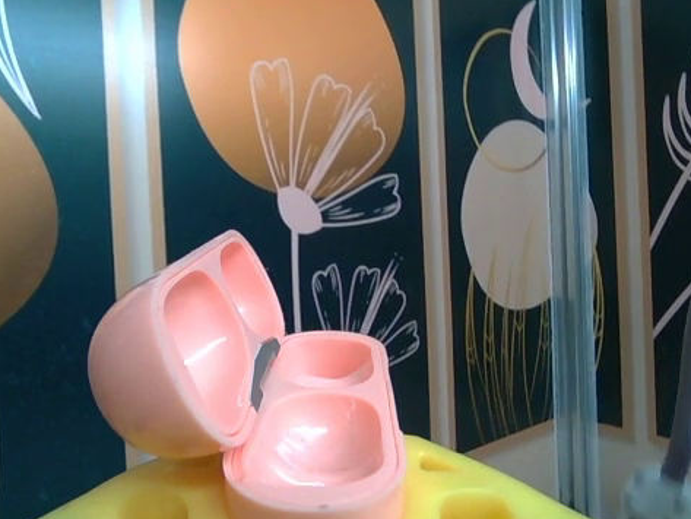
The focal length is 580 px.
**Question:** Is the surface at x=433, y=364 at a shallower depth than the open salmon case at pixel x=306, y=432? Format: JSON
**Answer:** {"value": false}

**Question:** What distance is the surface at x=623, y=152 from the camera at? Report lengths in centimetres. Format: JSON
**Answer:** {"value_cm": 77.7}

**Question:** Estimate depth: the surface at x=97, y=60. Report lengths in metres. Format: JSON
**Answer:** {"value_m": 0.436}

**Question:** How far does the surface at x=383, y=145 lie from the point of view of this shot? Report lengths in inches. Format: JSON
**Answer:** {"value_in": 24.7}

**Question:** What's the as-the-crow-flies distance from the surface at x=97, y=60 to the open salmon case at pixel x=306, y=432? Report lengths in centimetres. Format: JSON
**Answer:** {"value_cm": 44.6}

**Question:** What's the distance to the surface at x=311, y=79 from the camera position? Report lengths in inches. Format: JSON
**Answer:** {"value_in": 22.4}

